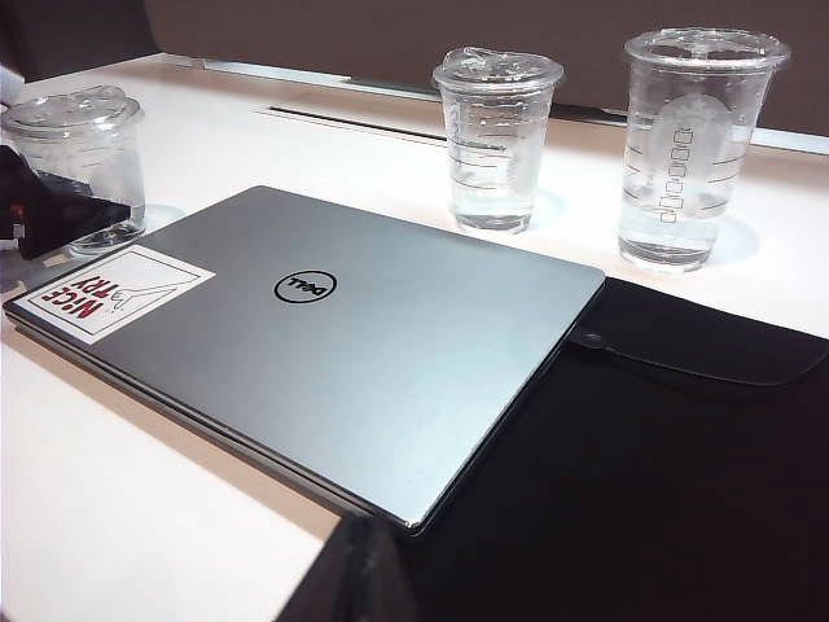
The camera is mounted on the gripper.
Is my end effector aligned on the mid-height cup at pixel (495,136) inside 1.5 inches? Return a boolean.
False
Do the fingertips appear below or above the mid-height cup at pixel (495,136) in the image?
Below
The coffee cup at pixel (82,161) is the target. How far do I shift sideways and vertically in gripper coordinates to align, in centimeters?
Left: 24.3 centimeters / down: 5.0 centimeters
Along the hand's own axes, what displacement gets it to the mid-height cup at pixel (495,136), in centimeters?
Right: 5.4 centimeters / down: 3.4 centimeters / forward: 36.4 centimeters
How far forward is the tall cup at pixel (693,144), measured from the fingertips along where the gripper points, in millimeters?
305 millimeters
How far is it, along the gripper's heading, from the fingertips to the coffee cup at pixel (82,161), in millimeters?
351 millimeters
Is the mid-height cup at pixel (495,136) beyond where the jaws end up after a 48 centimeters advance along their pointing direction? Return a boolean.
False
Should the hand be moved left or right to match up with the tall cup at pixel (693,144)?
Right
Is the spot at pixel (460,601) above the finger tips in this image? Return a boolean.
False
